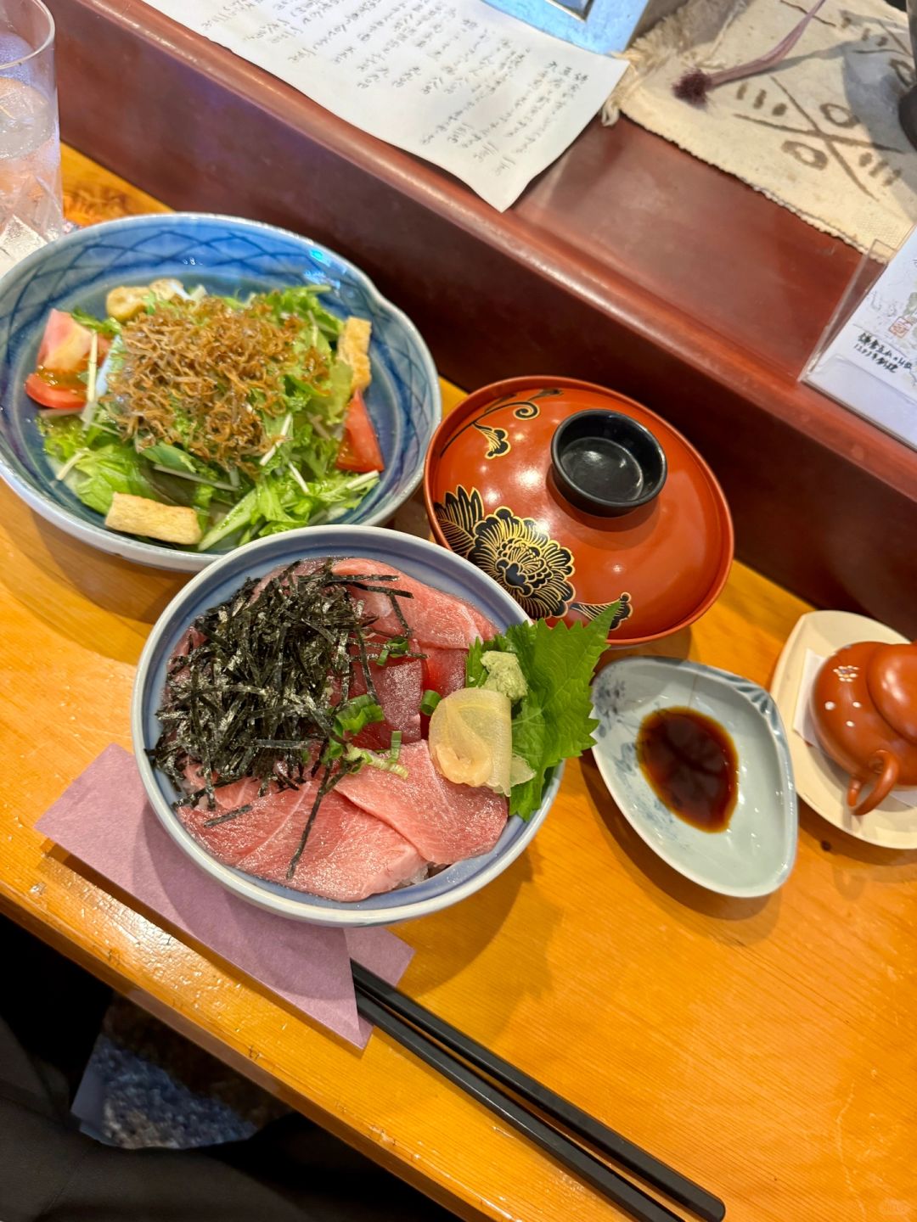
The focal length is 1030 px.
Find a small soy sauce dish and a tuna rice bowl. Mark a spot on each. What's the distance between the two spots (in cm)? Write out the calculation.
Small soy sauce dish: pixel (700, 770), depth ≈ 43.6 cm
Tuna rice bowl: pixel (358, 725), depth ≈ 34.6 cm
Gap across the image ≈ 13.8 cm
Depth gap = 43.6 − 34.6 = 9.0 cm
Total distance = √(gap across the image² + depth gap²) = √(13.8² + 9.0²) = 16.5 cm
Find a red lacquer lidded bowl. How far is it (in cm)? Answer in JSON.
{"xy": [581, 505], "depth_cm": 38.7}
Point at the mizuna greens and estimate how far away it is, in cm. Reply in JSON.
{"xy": [210, 412], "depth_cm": 42.6}
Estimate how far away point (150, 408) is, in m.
0.42
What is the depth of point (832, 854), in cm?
43.7
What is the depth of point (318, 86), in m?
0.44
